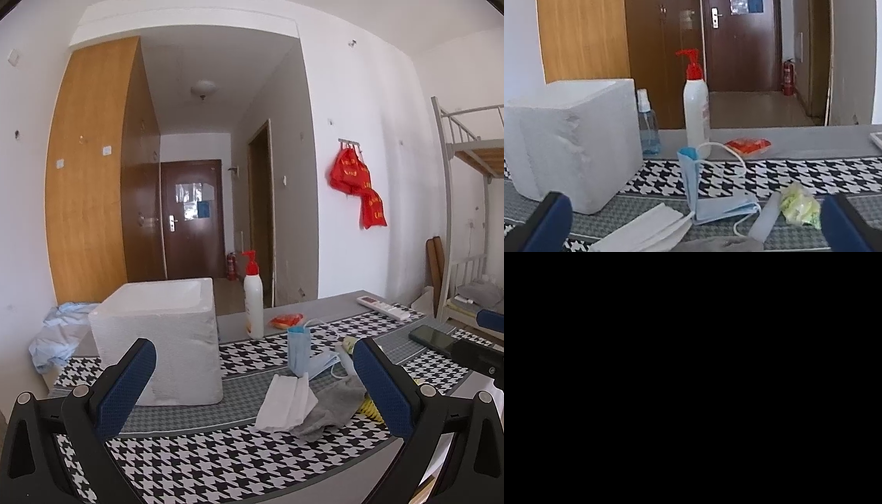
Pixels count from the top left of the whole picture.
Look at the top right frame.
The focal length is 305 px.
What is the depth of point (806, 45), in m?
2.95
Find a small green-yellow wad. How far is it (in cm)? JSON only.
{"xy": [802, 205], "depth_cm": 34.0}
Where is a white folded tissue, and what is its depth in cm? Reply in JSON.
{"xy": [643, 233], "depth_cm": 34.5}
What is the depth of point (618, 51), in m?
1.59
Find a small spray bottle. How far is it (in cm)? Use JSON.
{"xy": [648, 125], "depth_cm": 58.0}
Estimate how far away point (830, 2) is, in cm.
197.1
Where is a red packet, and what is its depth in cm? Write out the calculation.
Pixel: (747, 145)
Endpoints: (728, 147), (769, 147)
Size in the image = 769 - 728 = 41 px
Actual size ≈ 7.6 cm
Distance from the camera = focal length × actual size / size in the image = 305 × 7.6 / 41 = 56.5 cm
